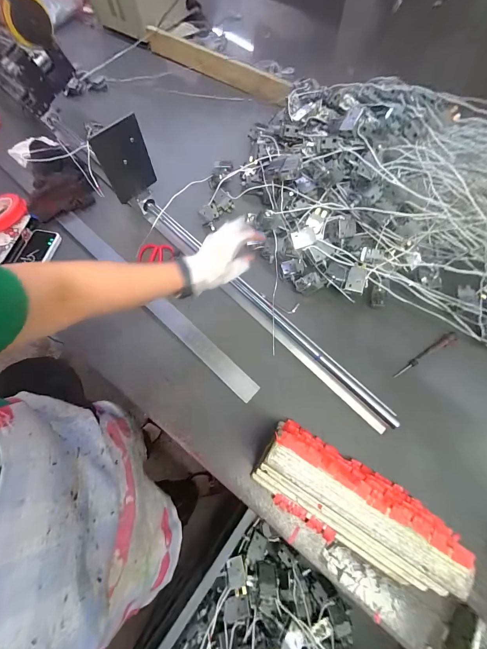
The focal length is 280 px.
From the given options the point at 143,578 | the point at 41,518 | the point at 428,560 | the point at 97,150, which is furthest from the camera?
the point at 97,150

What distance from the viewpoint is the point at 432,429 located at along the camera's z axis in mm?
495

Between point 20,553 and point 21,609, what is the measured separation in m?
0.033

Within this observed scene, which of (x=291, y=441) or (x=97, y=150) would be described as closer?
(x=291, y=441)

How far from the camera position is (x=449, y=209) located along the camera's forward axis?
496 mm

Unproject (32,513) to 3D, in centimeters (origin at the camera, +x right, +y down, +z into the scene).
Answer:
(-15.7, 14.0, 20.9)

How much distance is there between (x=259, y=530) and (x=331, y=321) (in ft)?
1.478

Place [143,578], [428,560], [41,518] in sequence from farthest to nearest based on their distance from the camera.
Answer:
[143,578], [428,560], [41,518]

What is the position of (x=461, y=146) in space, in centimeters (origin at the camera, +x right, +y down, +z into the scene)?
(41.0, -33.8, 53.4)

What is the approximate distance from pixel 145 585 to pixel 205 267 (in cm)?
49.7

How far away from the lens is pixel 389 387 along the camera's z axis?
520 millimetres

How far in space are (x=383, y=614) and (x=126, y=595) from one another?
34.6 cm

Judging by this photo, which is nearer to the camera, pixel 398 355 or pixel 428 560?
pixel 428 560

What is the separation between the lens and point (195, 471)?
3.659ft

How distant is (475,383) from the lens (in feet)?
1.753

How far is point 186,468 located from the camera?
112.6cm

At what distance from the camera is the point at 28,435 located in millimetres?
219

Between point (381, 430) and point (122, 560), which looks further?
point (381, 430)

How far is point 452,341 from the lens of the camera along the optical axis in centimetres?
53.8

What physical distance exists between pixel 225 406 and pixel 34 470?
312mm

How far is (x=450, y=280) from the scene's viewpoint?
1.848 feet

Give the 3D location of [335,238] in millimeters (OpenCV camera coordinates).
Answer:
(172, -164, 532)

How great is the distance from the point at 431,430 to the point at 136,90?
114.6cm
